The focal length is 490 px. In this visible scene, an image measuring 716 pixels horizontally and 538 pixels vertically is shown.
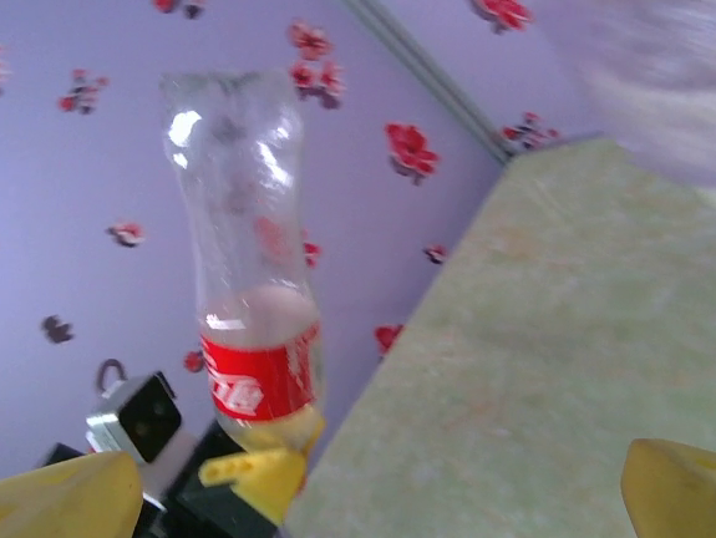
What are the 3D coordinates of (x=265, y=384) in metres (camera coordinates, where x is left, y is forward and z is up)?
(0.044, 0.233, -0.055)

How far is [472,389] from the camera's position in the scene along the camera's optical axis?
0.562 meters

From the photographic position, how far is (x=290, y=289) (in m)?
0.234

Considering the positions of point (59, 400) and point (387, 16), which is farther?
point (387, 16)

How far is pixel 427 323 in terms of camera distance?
0.731 m

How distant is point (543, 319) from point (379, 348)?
1.179 ft

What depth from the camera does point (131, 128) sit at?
0.691m

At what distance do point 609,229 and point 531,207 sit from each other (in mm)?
169

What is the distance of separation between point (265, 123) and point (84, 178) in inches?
22.80

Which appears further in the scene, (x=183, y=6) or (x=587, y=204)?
(x=183, y=6)

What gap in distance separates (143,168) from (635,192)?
0.646 m

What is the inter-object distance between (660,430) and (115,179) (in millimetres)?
706

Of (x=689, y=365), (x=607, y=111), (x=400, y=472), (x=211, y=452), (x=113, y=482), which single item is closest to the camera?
(x=113, y=482)

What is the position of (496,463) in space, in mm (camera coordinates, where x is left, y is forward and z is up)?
(-137, 470, -193)

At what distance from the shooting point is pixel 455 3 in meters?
0.690

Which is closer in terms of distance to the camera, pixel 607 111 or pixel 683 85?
pixel 683 85

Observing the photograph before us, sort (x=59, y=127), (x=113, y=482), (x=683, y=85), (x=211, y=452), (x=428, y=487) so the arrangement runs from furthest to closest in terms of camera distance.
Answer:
(x=59, y=127), (x=428, y=487), (x=211, y=452), (x=683, y=85), (x=113, y=482)

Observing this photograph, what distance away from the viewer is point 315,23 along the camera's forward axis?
30.54 inches

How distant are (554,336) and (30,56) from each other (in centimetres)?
73.9

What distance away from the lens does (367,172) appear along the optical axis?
0.824 metres

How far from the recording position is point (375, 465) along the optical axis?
0.618 metres

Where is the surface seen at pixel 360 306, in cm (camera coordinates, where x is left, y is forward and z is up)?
(-0.5, 83.0, -6.5)

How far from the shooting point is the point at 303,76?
775 mm
